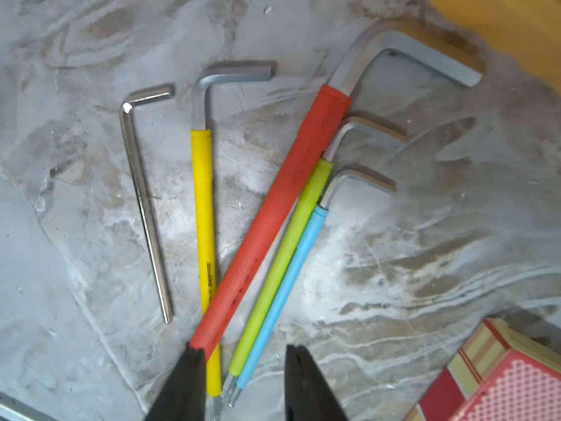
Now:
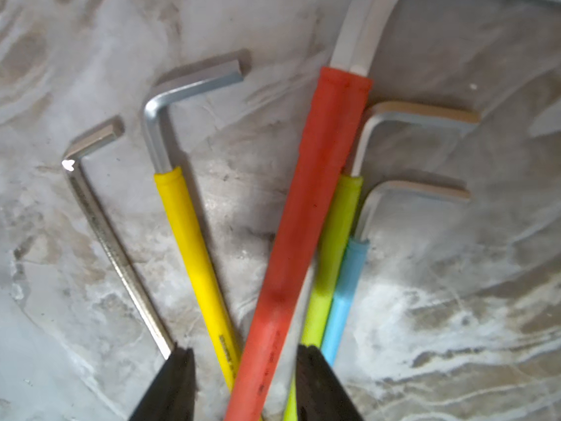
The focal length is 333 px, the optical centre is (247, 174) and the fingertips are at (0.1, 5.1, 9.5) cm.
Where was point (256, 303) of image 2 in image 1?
[238, 247]
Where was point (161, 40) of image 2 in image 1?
[219, 40]
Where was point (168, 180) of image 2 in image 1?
[201, 135]
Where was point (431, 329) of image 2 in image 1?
[357, 285]
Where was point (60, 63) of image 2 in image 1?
[141, 35]
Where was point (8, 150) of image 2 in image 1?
[75, 87]
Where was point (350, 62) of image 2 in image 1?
[340, 85]
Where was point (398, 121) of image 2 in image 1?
[362, 131]
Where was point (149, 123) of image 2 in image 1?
[199, 93]
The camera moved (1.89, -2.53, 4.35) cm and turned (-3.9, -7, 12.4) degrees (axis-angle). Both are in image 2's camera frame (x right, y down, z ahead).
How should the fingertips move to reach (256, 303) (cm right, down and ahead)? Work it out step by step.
Match in image 1: (238, 247)
Lens distortion: small
Without the rotation = (238, 247) rotated by (3.9, 7, -12.4) degrees = (292, 220)
Shift in y = 220 - 303 = -83 px
Pixels from centre = 220 - 174 = 46 px
Depth = (focal length × move down - pixels from centre × move ahead) / shift = (333 × (-2.53) - 46 × 4.35) / (-83) = (-842.49 - 200.1) / (-83) = -1042.59 / (-83) = 12.6 cm
Right of the camera ≈ 0.3 cm
Down from the camera ≈ 4.5 cm
From the fingertips = (right, down, depth) - fingertips = (0.3, 4.5, 12.6) - (0.1, 5.1, 9.5) = (0.2, -0.6, 3.1) cm
Between the fingers? no
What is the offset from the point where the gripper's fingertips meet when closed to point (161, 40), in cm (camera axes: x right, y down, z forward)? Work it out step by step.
Match in image 1: (219, 40)
Lens distortion: small
Without the rotation = (219, 40) rotated by (3.9, 7, -12.4) degrees = (228, 19)
Shift in x = 228 - 161 = 67 px
Pixels from centre = 228 - 247 = -19 px
Depth = (focal length × move right - pixels from centre × move ahead) / shift = (333 × 1.89 - (-19) × 4.35) / 67 = (629.37 - (-82.65)) / 67 = 712.02 / 67 = 10.6 cm
Right of the camera ≈ -2.7 cm
Down from the camera ≈ -4.0 cm
From the fingertips = (right, down, depth) - fingertips = (-2.7, -4.0, 10.6) - (0.1, 5.1, 9.5) = (-2.8, -9.1, 1.1) cm
Between the fingers? no
